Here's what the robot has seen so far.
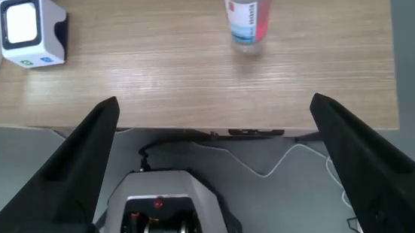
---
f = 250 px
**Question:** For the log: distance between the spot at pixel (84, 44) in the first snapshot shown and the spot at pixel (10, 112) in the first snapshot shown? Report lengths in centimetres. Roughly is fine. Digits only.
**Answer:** 21

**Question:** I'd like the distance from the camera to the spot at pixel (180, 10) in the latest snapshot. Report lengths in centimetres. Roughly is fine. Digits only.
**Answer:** 44

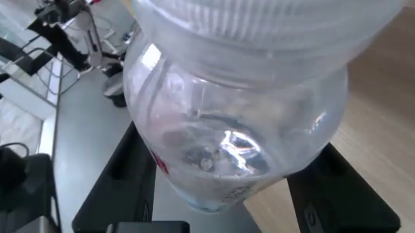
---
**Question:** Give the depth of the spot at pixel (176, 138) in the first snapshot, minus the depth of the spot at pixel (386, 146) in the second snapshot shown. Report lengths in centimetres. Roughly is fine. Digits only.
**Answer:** 78

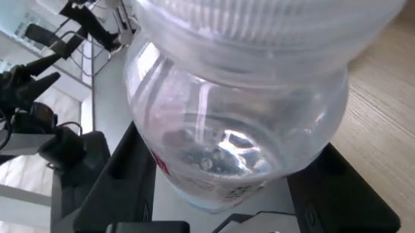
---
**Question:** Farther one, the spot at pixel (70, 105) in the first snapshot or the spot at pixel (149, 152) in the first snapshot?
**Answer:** spot at pixel (149, 152) in the first snapshot

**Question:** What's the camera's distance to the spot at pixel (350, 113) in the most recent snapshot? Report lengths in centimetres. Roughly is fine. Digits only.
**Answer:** 42

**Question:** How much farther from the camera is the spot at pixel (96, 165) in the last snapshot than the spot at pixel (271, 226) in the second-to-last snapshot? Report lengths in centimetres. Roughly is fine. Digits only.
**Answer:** 13

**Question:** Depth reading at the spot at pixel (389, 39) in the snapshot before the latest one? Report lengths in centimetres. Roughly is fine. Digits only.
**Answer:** 51

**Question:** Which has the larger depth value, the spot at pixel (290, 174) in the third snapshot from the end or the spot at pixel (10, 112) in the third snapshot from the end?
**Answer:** spot at pixel (290, 174) in the third snapshot from the end

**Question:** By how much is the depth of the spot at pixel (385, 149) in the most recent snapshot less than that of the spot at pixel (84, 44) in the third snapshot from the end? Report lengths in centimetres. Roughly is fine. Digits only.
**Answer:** 9

